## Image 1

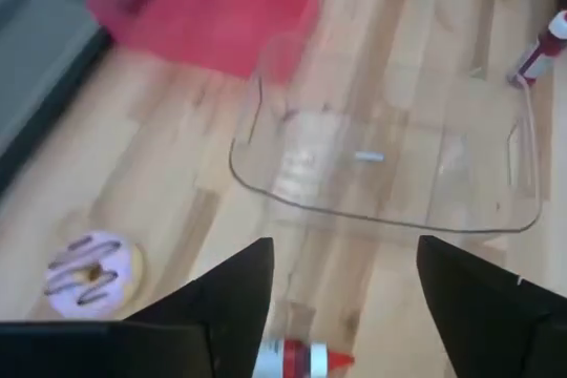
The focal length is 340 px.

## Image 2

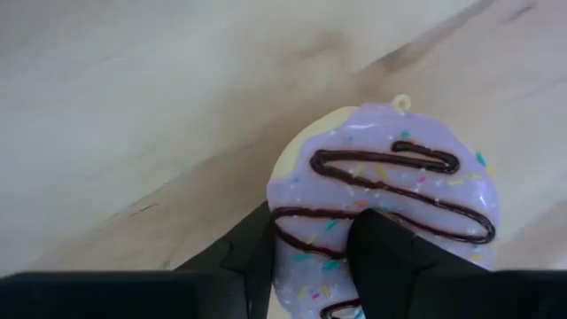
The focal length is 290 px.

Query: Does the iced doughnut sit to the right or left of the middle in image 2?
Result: right
